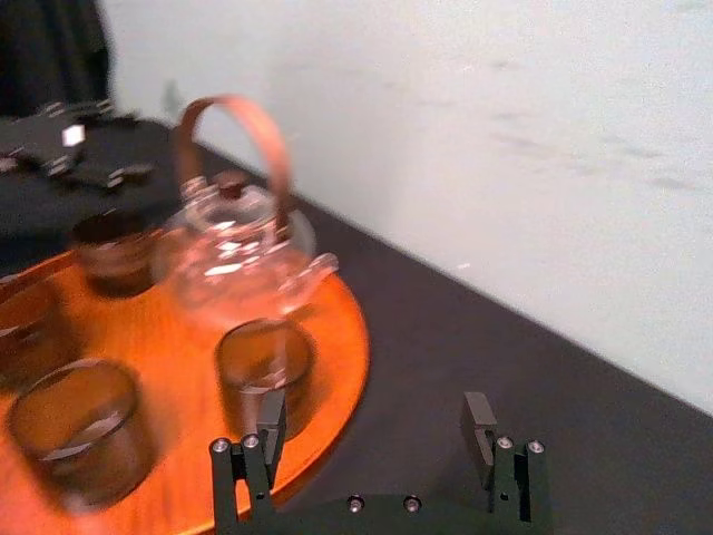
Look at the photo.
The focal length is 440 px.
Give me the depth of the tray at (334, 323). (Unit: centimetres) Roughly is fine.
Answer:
41
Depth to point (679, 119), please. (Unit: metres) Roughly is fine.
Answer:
0.31
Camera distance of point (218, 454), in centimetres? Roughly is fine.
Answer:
15
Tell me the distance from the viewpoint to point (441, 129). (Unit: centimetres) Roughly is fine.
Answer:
45
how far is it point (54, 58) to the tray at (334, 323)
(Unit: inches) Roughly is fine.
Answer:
35
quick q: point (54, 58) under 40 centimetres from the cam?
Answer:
nope
